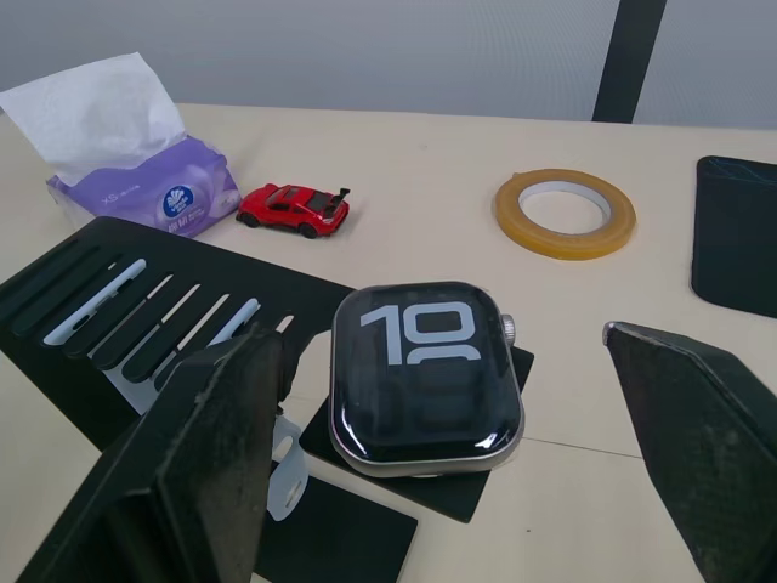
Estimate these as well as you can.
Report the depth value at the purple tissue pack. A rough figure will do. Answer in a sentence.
It's about 36 centimetres away.
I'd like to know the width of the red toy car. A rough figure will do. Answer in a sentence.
I'd say 4 centimetres.
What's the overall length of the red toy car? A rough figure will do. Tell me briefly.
About 9 centimetres, I think.
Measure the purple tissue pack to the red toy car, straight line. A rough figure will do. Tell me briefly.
Around 12 centimetres.
